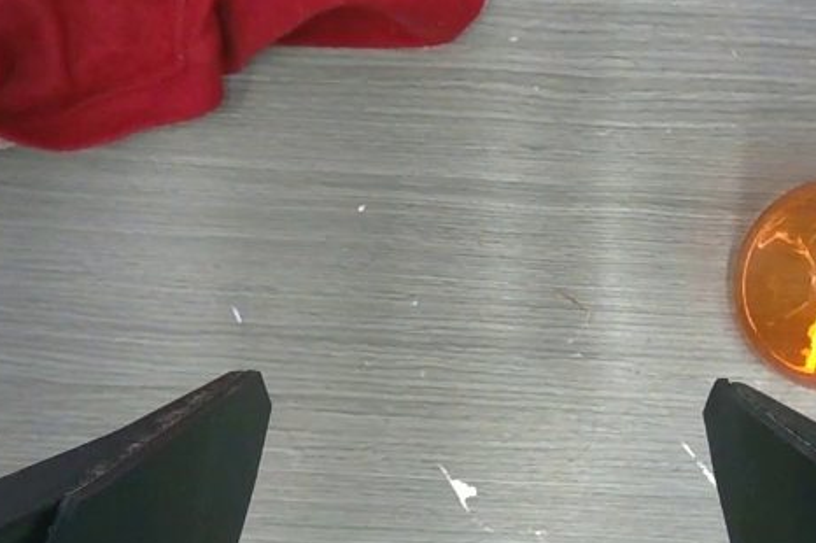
So how far away from us is the red cloth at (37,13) in this picture? I need it in meters. A rough figure will do.

0.28 m.

Side of the red cloth with respect to the end effector: left or right?

Left.

